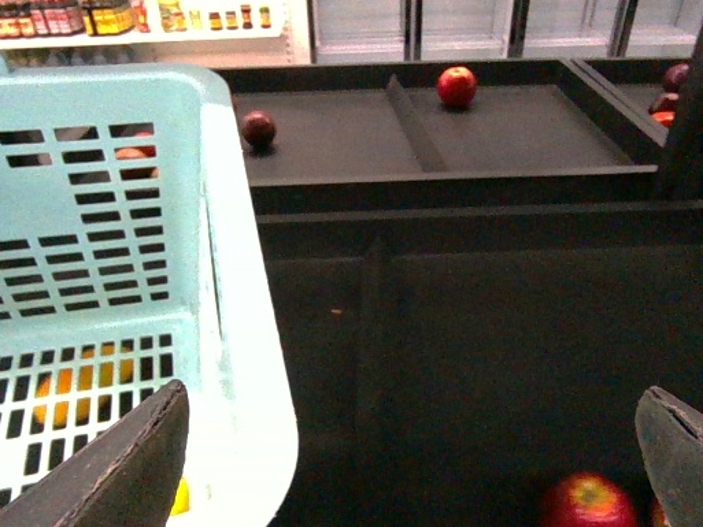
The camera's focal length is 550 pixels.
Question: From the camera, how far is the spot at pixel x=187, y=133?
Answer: 33.4cm.

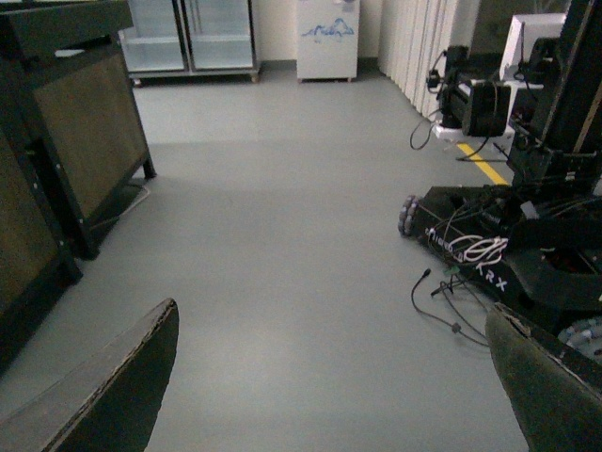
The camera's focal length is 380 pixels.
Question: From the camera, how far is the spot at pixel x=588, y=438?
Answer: 6.8cm.

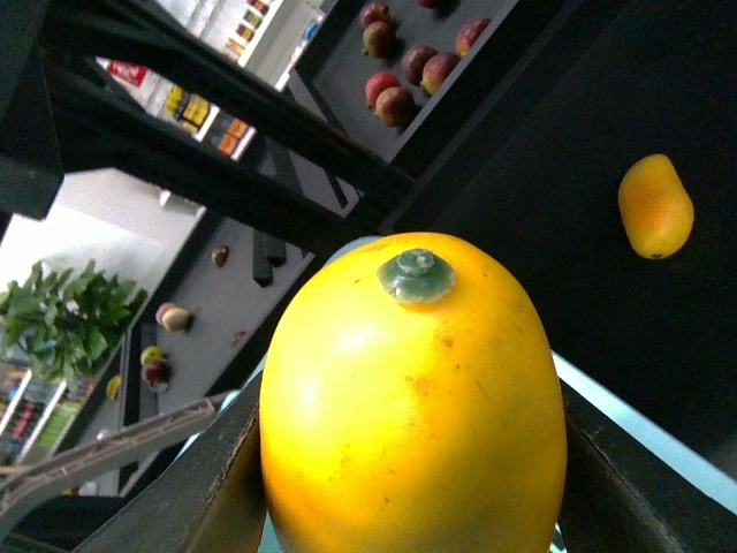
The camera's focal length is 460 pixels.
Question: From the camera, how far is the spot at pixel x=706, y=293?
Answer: 45.4cm.

